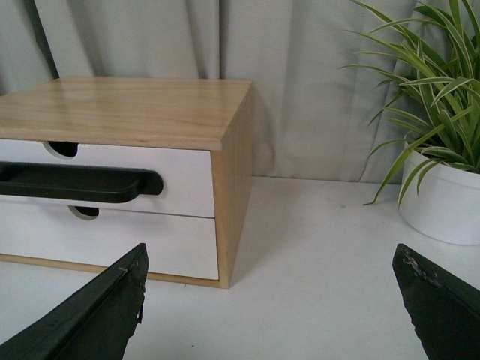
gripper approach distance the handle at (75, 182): 19.1 centimetres
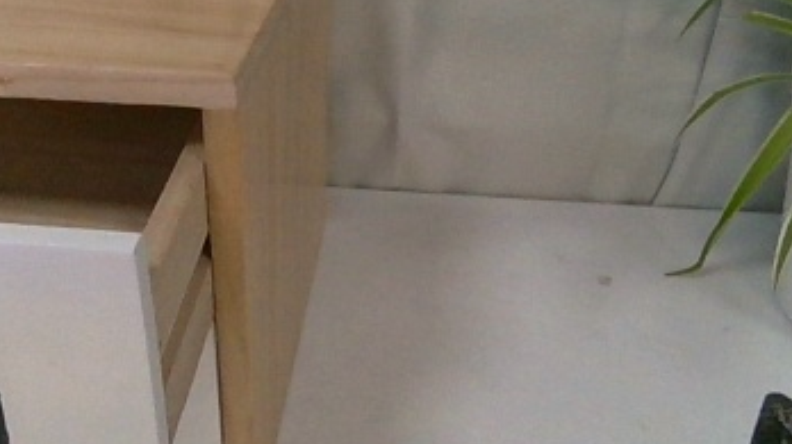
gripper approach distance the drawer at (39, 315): 11.4 centimetres
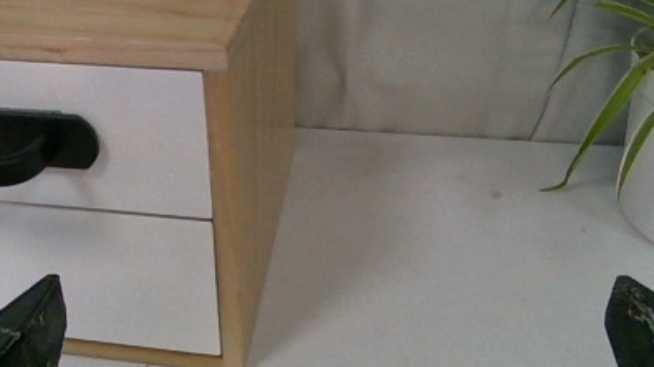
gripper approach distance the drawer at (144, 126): 19.1 centimetres
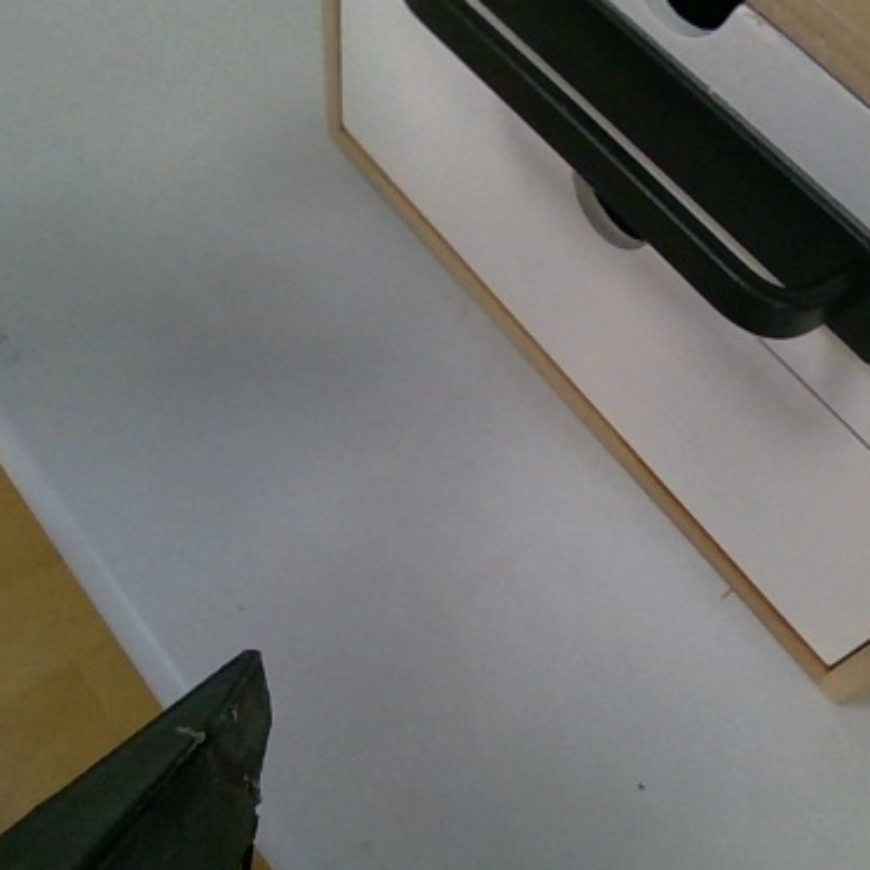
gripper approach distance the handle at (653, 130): 18.9 centimetres
